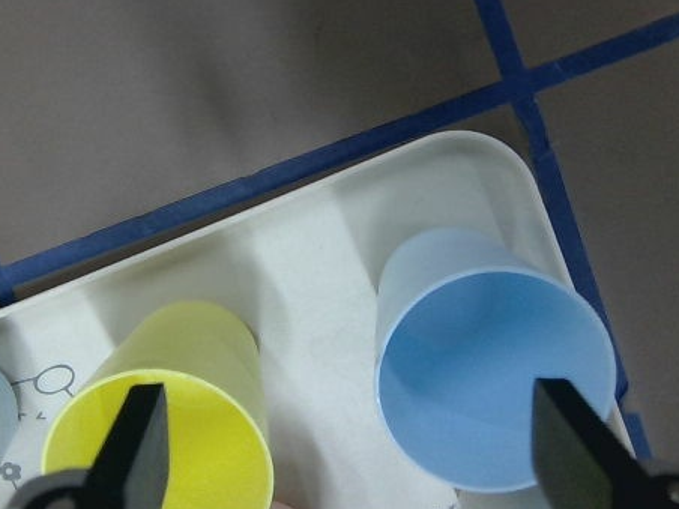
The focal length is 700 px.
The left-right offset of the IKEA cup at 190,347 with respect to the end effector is 4.9 cm left.
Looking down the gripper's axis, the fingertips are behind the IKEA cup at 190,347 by 8.3 cm.
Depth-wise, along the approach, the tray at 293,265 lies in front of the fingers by 14.2 cm.
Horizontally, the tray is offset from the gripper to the left.
